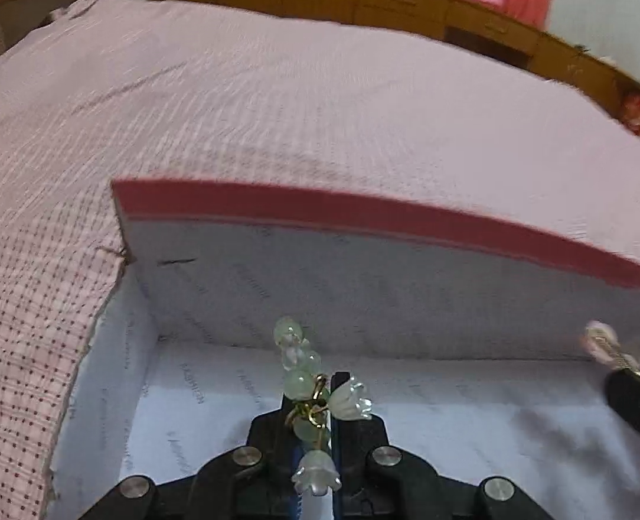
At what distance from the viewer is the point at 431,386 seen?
155 mm

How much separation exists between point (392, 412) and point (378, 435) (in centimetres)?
6.0

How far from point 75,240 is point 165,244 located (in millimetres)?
96

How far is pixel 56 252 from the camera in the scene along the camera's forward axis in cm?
17.1

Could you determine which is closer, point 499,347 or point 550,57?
point 499,347

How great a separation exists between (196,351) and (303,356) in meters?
0.067

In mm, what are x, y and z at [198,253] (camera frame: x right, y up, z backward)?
(-47, 3, -135)

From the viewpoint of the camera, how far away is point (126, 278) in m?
0.129

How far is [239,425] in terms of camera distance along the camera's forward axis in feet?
0.426

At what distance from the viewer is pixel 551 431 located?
0.460 ft

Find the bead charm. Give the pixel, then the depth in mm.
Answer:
[316, 410], 98 mm

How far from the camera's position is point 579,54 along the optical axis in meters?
1.429

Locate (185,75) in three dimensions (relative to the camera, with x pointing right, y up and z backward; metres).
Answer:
(-0.199, 0.284, -0.471)

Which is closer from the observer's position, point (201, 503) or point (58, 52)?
point (201, 503)

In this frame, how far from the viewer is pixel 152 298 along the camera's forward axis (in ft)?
0.482

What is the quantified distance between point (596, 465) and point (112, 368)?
232 millimetres

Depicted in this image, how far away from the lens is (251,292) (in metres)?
0.146
